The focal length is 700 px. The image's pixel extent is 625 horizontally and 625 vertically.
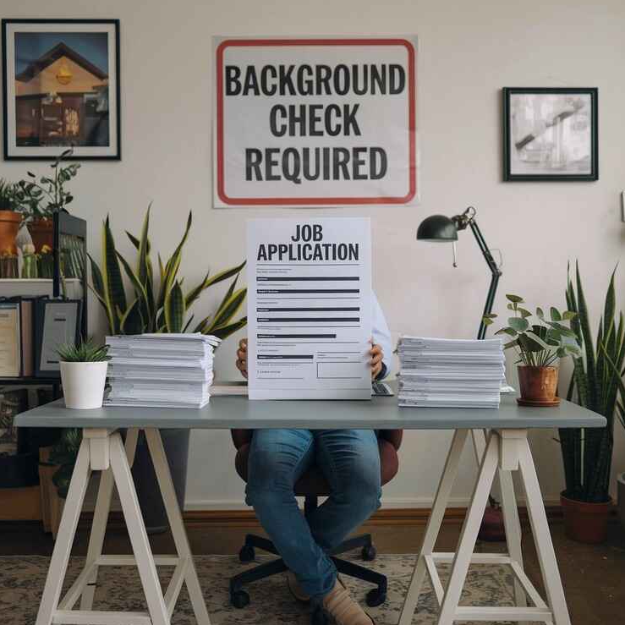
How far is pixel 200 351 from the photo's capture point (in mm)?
1742

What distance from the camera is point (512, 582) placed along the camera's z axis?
2.33 m

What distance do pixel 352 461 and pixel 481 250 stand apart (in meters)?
1.35

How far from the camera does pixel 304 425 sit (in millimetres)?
1576

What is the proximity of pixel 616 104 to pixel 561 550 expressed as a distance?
1969 millimetres

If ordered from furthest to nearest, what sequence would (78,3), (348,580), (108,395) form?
(78,3), (348,580), (108,395)

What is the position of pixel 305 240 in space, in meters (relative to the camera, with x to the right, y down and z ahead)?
(-0.02, -0.19, 1.82)

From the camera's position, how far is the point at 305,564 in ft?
6.40

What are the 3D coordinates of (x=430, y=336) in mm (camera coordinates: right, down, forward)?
(536, 108, 3205)

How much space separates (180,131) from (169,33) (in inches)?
17.0

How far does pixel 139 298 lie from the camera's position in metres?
2.92

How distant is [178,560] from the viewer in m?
2.07

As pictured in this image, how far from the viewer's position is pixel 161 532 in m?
2.98

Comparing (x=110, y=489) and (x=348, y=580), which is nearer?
(x=110, y=489)

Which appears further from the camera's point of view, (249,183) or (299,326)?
(249,183)

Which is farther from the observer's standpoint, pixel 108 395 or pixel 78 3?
pixel 78 3

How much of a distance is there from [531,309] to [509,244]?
0.31m

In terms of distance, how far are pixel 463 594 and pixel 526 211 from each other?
1.69 meters

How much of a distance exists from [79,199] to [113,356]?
64.2 inches

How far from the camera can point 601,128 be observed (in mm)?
3190

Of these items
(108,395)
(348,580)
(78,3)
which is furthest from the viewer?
(78,3)

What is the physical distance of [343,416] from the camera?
1.61m

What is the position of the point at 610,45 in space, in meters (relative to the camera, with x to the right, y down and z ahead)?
(1.34, -1.20, 3.17)
